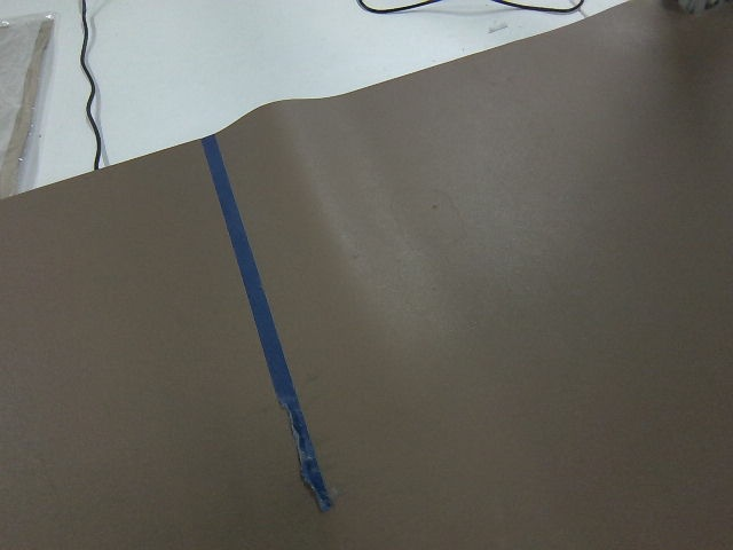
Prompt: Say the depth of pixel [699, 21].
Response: About 40.1 centimetres

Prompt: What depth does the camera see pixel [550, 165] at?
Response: About 34.5 centimetres

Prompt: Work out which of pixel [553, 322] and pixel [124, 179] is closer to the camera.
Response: Pixel [553, 322]

